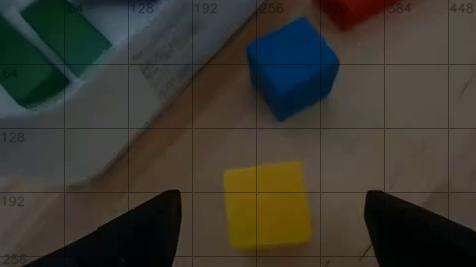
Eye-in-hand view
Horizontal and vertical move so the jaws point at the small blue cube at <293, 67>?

right by 0.8 cm / up by 4.3 cm

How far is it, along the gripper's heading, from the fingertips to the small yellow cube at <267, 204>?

approx. 0.7 cm

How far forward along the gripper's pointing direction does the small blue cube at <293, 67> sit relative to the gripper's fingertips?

approx. 4.3 cm

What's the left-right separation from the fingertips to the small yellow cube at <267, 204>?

left by 0.3 cm

